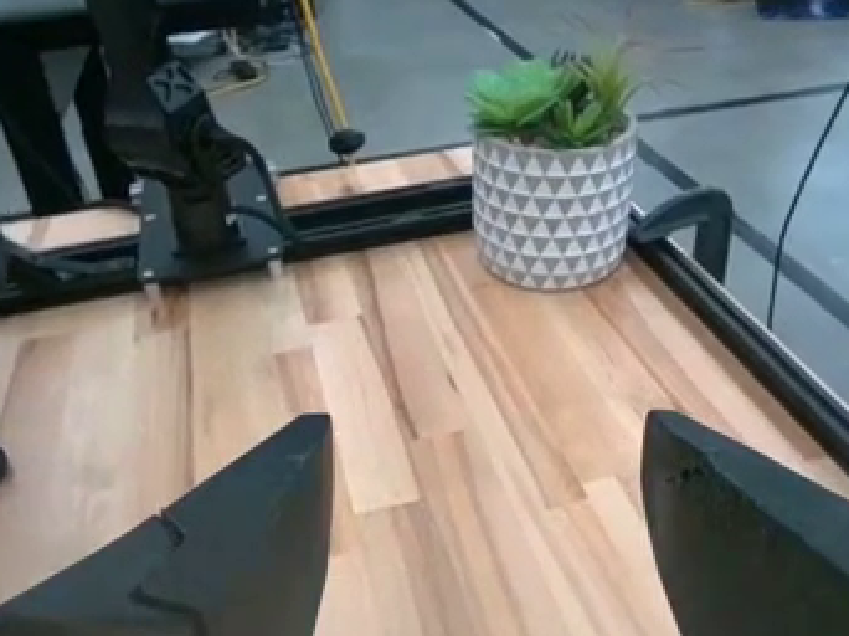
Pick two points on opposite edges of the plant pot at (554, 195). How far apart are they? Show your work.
True size ≈ 12.4 cm
Edges: (476, 214), (629, 202)
Size in the image = √((629 − 476)² + (214 − 202)²) = 153 px
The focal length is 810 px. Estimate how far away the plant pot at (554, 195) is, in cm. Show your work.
Depth = focal length × true size ÷ size in the image = 810 × 12.4 ÷ 153 = 65.6 cm
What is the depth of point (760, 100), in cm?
322.8
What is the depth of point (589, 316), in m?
0.64
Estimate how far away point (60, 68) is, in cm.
112.1
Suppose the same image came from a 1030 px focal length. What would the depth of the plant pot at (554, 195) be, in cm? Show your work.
Depth = focal length × true size ÷ size in the image = 1030 × 12.4 ÷ 153 = 83.5 cm
